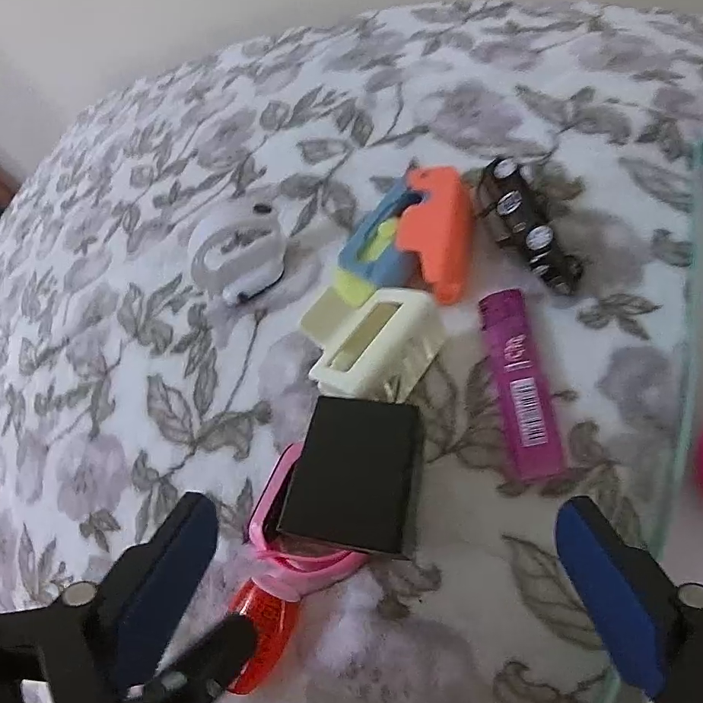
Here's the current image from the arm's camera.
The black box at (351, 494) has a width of 41mm.
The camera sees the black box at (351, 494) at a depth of 147mm.
